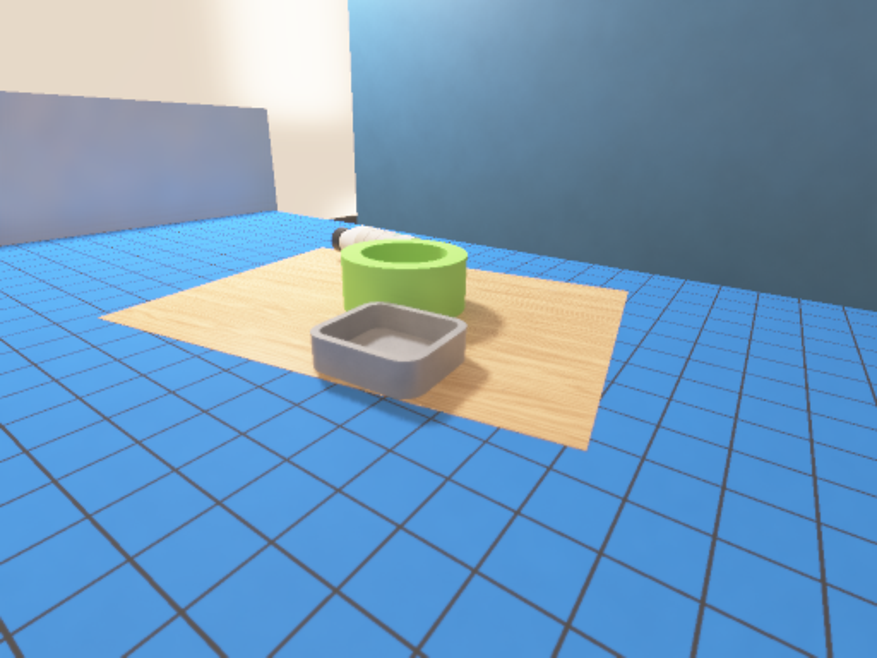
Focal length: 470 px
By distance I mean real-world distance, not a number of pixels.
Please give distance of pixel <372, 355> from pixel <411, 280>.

~11 centimetres

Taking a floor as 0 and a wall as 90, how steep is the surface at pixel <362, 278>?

~90°

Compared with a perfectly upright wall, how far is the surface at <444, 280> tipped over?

~0°

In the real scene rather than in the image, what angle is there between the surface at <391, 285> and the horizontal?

~90°

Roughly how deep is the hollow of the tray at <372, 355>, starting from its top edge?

~2 centimetres

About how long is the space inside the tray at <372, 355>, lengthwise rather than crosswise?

~7 centimetres

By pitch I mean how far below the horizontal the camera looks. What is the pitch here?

~23°

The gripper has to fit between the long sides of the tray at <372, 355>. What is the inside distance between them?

~7 centimetres

